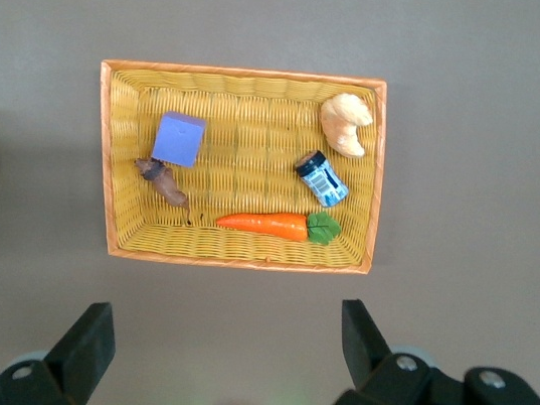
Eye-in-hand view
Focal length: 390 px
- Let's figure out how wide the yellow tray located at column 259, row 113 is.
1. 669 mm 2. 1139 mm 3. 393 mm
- 3
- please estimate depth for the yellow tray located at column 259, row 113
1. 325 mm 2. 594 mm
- 2
